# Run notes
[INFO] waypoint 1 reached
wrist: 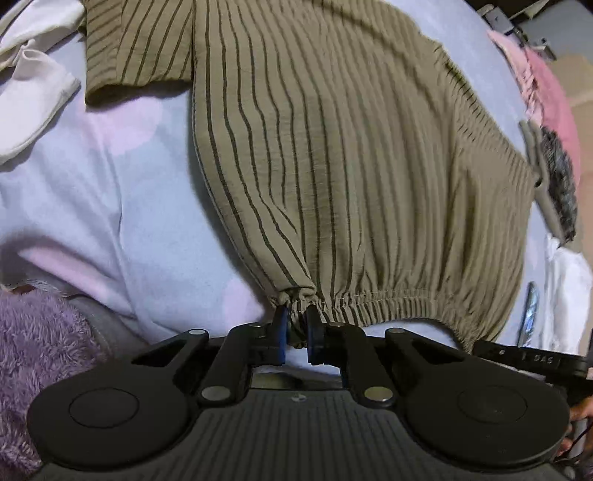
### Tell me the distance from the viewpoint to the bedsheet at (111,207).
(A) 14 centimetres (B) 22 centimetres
(A)

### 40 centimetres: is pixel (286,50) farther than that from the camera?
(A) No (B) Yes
(A)

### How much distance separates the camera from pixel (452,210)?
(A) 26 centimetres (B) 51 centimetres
(A)

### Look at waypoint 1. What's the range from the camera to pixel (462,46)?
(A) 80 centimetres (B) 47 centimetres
(B)

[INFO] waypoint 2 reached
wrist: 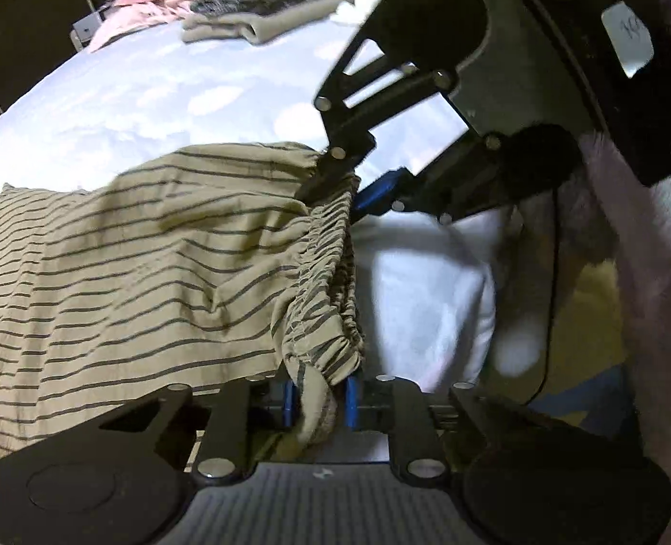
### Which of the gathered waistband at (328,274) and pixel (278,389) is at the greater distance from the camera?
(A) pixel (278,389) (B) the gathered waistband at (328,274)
(B)

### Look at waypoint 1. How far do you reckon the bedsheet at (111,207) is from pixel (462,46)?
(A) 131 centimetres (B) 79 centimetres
(B)

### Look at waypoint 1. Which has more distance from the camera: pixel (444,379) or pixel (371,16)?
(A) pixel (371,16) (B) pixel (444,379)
(A)

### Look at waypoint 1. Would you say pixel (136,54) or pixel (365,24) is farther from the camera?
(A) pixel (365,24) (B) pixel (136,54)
(A)

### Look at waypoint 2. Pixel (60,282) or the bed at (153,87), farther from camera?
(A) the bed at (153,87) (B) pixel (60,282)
(A)

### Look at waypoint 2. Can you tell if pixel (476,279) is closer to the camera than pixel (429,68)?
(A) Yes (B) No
(B)

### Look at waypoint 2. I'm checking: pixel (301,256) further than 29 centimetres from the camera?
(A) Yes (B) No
(B)

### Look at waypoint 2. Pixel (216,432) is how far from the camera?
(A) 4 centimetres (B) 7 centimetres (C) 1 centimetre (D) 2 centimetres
(B)

